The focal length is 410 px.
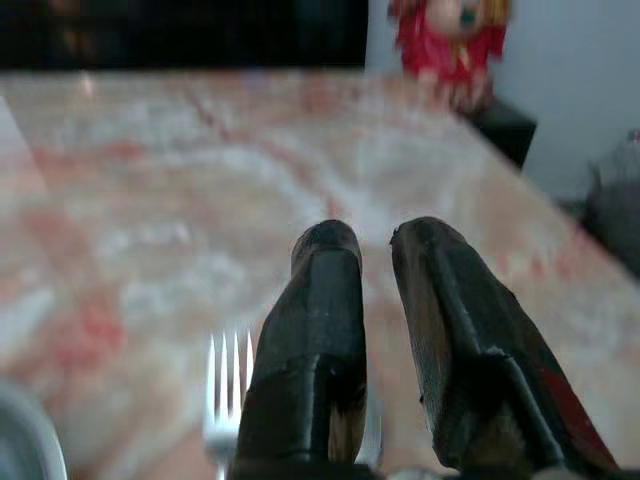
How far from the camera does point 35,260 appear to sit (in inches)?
11.02

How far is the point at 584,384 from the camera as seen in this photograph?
0.210 metres

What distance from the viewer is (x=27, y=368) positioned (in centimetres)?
20.8

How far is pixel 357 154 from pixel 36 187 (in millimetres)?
314

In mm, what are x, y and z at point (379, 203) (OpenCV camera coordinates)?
(52, -31, 359)

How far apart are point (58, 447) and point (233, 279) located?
0.135m

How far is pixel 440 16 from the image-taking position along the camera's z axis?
1053 mm

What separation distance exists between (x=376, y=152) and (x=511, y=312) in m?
0.404

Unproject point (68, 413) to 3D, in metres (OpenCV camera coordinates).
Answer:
(-0.118, 0.082, 0.190)

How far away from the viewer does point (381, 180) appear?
0.396 metres

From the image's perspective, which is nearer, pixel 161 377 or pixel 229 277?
pixel 161 377

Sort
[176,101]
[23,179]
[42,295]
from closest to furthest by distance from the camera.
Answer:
[42,295] < [23,179] < [176,101]

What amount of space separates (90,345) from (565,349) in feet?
0.873

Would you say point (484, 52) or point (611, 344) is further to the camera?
point (484, 52)

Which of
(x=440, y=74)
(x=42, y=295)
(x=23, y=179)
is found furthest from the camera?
(x=440, y=74)

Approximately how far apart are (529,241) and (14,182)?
45.4 cm

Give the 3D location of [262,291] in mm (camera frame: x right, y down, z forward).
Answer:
(-37, 34, 261)

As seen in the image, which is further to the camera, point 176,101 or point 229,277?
point 176,101

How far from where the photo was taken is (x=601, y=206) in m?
0.853

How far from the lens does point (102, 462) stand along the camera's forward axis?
17.1cm

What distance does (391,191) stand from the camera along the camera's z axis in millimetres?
380

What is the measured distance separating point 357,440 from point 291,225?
26.1cm

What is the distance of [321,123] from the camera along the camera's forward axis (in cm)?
52.9
